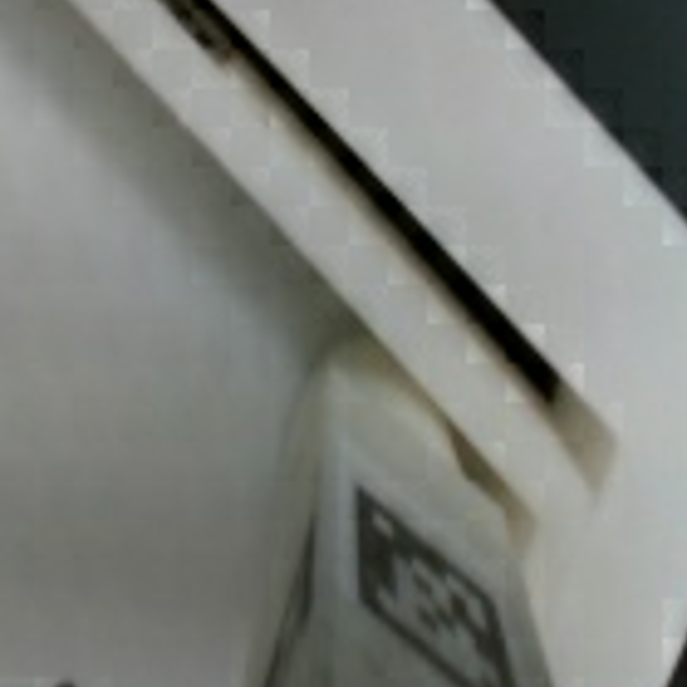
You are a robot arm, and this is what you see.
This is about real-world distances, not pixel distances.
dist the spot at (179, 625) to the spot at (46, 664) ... 1.0 in
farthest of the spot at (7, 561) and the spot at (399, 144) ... the spot at (7, 561)
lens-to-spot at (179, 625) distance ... 6.0 in
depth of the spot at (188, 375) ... 5.8 in
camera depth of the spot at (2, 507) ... 5.9 in
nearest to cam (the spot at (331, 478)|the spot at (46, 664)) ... the spot at (331, 478)
